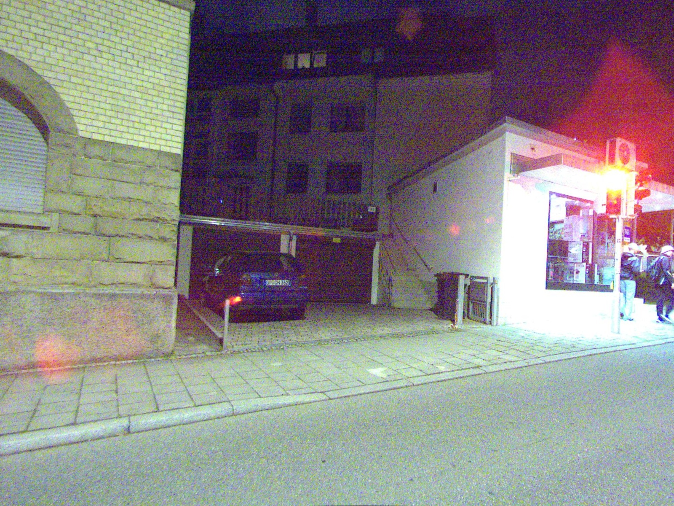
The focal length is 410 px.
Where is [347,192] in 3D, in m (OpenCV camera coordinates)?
(0.51, -2.60, 18.42)

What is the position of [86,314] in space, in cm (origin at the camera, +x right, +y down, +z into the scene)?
(-305, 73, 528)

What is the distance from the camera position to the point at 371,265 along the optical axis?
13814 mm

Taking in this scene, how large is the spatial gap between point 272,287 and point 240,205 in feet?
16.5

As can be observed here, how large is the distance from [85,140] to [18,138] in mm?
712

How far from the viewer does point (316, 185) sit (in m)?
18.9

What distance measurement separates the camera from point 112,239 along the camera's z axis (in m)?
5.46

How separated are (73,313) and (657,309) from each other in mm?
11566

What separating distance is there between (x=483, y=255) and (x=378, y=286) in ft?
15.9

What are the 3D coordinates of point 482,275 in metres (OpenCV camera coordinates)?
(3.19, 0.47, 8.84)

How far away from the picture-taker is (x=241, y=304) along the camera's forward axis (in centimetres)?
799

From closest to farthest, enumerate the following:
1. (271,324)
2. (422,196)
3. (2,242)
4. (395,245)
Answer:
(2,242) < (271,324) < (422,196) < (395,245)

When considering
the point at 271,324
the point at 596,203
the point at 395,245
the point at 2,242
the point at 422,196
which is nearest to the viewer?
the point at 2,242

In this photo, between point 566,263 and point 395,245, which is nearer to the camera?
point 566,263

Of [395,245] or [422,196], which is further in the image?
[395,245]

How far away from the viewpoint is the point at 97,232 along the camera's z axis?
5430mm

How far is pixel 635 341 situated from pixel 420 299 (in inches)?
225

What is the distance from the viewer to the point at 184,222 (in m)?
12.1

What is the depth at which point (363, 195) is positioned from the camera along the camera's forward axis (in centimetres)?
1820

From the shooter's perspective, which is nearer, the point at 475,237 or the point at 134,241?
the point at 134,241

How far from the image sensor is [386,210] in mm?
17392

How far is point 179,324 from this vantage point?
25.5 feet

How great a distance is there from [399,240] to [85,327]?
11.4 metres
